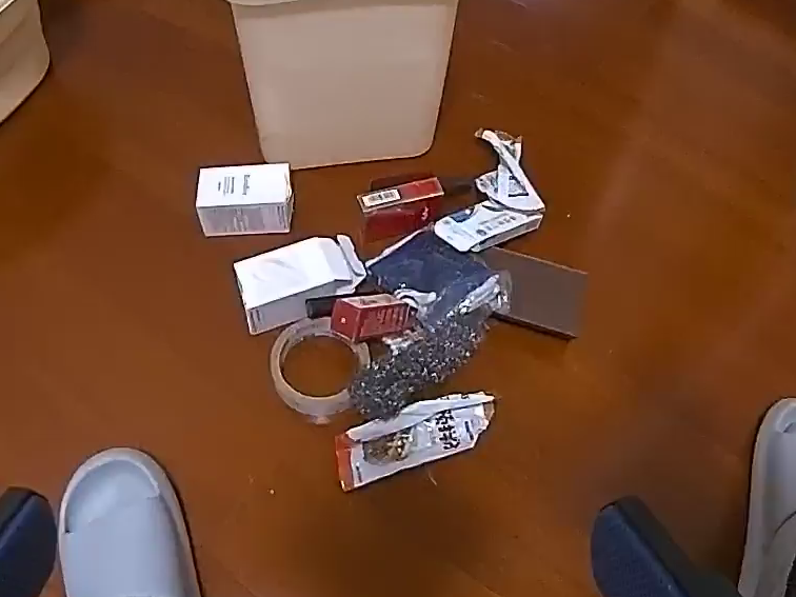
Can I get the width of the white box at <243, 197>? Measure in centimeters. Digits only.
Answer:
10.2
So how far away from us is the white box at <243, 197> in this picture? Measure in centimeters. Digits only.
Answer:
66.5
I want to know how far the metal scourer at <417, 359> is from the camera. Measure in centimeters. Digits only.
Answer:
56.9
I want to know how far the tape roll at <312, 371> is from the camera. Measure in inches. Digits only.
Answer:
24.4
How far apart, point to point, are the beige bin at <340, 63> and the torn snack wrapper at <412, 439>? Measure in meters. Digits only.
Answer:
0.367
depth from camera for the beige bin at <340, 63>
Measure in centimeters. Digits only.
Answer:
61.2
